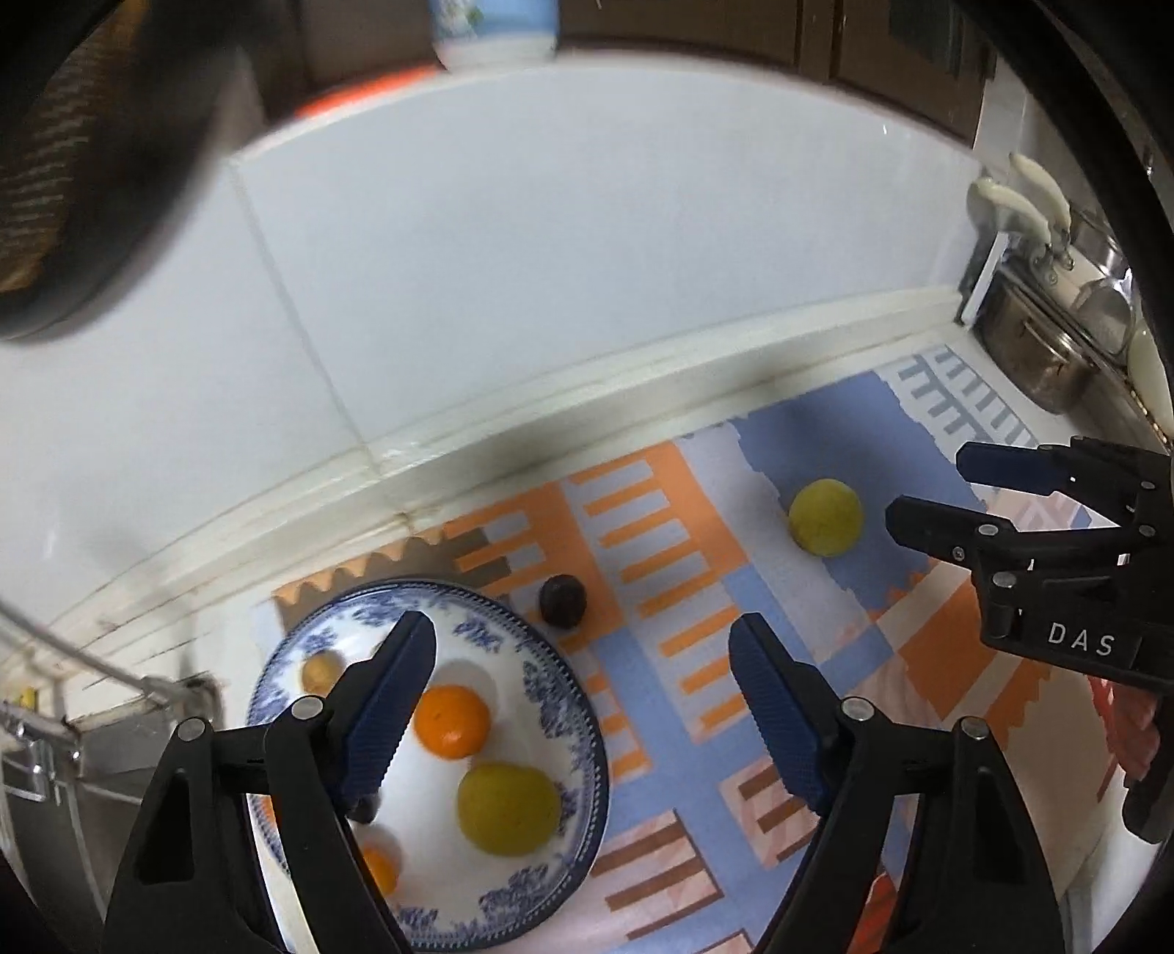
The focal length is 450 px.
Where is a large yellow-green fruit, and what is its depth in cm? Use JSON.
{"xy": [507, 807], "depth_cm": 15.5}
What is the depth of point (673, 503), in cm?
28.8
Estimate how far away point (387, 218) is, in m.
0.157
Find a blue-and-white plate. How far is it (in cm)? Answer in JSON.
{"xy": [569, 722], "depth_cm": 20.6}
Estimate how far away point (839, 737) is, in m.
0.065
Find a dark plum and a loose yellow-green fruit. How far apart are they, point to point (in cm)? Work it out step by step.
Dark plum: pixel (563, 601), depth ≈ 23.4 cm
Loose yellow-green fruit: pixel (825, 515), depth ≈ 23.8 cm
Gap across the image ≈ 15.9 cm
Depth gap = 23.8 - 23.4 = 0.4 cm
Straight-line distance = sqrt(gap across the image^2 + depth gap^2) = sqrt(15.9^2 + 0.4^2) = 15.9 cm
